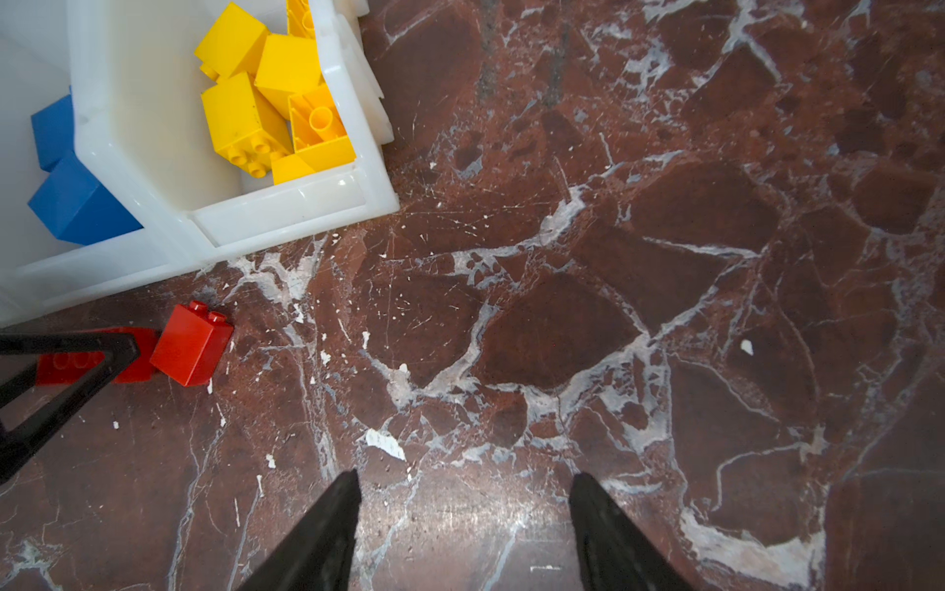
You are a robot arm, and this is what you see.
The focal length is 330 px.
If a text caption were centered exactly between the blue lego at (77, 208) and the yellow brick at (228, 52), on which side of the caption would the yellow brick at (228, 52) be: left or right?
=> Right.
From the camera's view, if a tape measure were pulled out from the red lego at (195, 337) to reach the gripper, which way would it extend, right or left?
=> Right.
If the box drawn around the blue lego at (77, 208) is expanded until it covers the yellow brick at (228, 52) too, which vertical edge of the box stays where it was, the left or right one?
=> Left.
